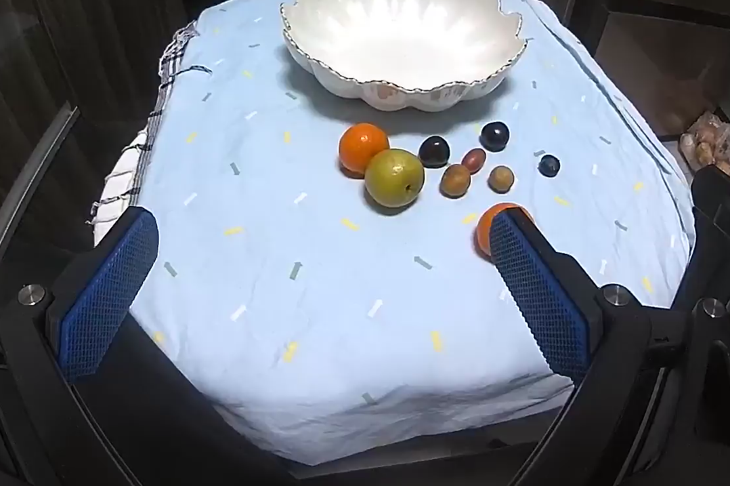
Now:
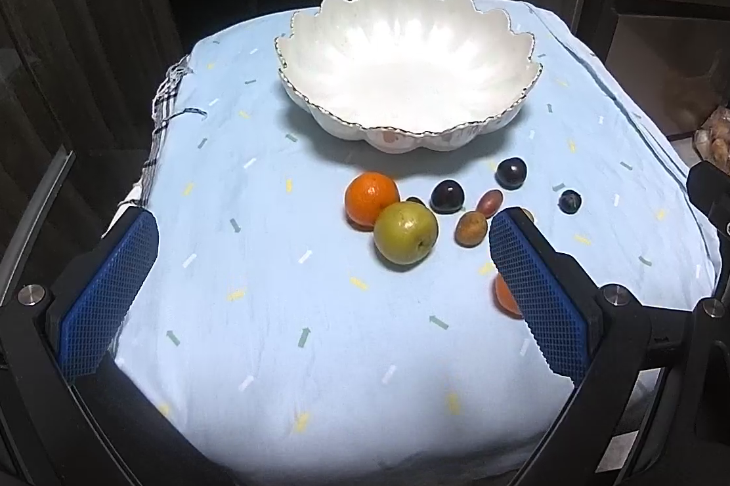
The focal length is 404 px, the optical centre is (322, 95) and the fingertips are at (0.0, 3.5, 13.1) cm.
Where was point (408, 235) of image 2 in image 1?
[397, 177]
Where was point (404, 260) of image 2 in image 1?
[392, 202]
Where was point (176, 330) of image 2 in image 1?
[173, 262]
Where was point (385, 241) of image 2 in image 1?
[375, 184]
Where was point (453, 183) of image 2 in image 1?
[440, 139]
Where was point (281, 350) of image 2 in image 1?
[274, 282]
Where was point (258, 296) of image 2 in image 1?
[254, 232]
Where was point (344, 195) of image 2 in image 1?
[339, 144]
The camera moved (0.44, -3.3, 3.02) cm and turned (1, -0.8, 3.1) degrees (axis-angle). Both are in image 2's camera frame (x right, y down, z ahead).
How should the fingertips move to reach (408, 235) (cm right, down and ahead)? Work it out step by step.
Same point in image 1: (397, 177)
Lens distortion: too large to triangulate
Depth by eye: about 26.6 cm
Right of the camera: about 6.0 cm
Down from the camera: about 9.8 cm
From the fingertips = (right, down, depth) - fingertips = (6.0, 9.8, 26.6) - (0.0, 3.5, 13.1) = (6.0, 6.3, 13.5) cm
Is that point where the fingertips would close? no
